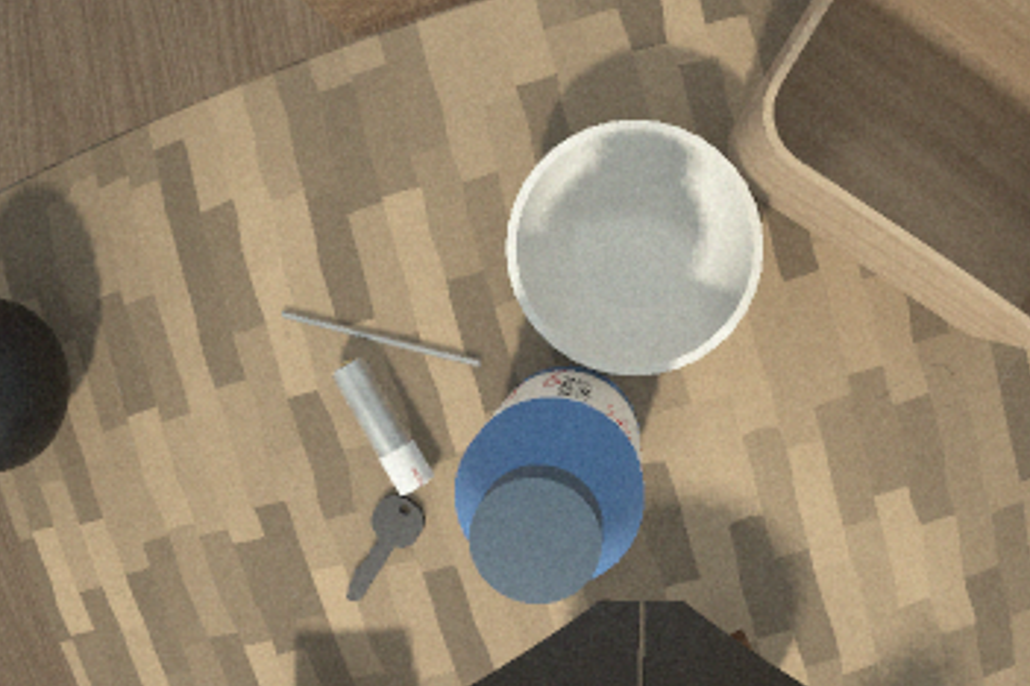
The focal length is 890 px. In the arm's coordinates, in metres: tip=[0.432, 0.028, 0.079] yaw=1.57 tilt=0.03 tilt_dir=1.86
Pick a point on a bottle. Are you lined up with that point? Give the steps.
Bottle: pixel (544, 499)
Where the gripper would land: (633, 476)
Offset right in the image ≈ -0.020 m
Offset up in the image ≈ 0.003 m
Image right, in the arm's axes = (cos(yaw), sin(yaw)) = (cos(1.57), sin(1.57)) = (0.001, 1.000)
Image up, in the arm's axes = (-sin(yaw), cos(yaw)) = (-1.000, 0.001)
Move = offset right × image right + offset up × image up = -0.020 × (0.001, 1.000) + 0.003 × (-1.000, 0.001) = (-0.003, -0.020) m
Target = tip + move = (0.432, 0.028) + (-0.003, -0.020) = (0.429, 0.008) m
Distance to move = √((-0.003)² + (-0.020)²) = 0.02022 m
Lined up (within 0.02 m)? 0.02022 ≥ 0.02, so no
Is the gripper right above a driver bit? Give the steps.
Driver bit: pixel (380, 338)
Where the gripper would land: (633, 476)
Offset right in the image ≈ -0.090 m
Offset up in the image ≈ 0.027 m
Image right, in the arm's axes = (cos(yaw), sin(yaw)) = (cos(1.57), sin(1.57)) = (0.001, 1.000)
Image up, in the arm's axes = (-sin(yaw), cos(yaw)) = (-1.000, 0.001)
Move = offset right × image right + offset up × image up = -0.090 × (0.001, 1.000) + 0.027 × (-1.000, 0.001) = (-0.027, -0.090) m
Target = tip + move = (0.432, 0.028) + (-0.027, -0.090) = (0.405, -0.062) m
Distance to move = √((-0.027)² + (-0.090)²) = 0.094 m
Lined up (within 0.02 m)? 0.094 ≥ 0.02, so no
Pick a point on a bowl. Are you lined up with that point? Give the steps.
Bowl: pixel (635, 247)
Where the gripper would land: (633, 476)
Offset right in the image ≈ 0.001 m
Offset up in the image ≈ 0.059 m
Image right, in the arm's axes = (cos(yaw), sin(yaw)) = (cos(1.57), sin(1.57)) = (0.001, 1.000)
Image up, in the arm's axes = (-sin(yaw), cos(yaw)) = (-1.000, 0.001)
Move = offset right × image right + offset up × image up = 0.001 × (0.001, 1.000) + 0.059 × (-1.000, 0.001) = (-0.059, 0.001) m
Target = tip + move = (0.432, 0.028) + (-0.059, 0.001) = (0.373, 0.029) m
Distance to move = √((-0.059)² + 0.001²) = 0.059 m
Lined up (within 0.02 m)? 0.059 ≥ 0.02, so no
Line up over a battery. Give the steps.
Battery: pixel (382, 426)
Where the gripper would land: (633, 476)
Offset right in the image ≈ -0.086 m
Offset up in the image ≈ -0.002 m
Image right, in the arm's axes = (cos(yaw), sin(yaw)) = (cos(1.57), sin(1.57)) = (0.001, 1.000)
Image up, in the arm's axes = (-sin(yaw), cos(yaw)) = (-1.000, 0.001)
Move = offset right × image right + offset up × image up = -0.086 × (0.001, 1.000) + (-0.002) × (-1.000, 0.001) = (0.002, -0.086) m
Target = tip + move = (0.432, 0.028) + (0.002, -0.086) = (0.434, -0.058) m
Distance to move = √(0.002² + (-0.086)²) = 0.086 m
Lined up before the move (within 0.02 m)? 0.086 ≥ 0.02, so no
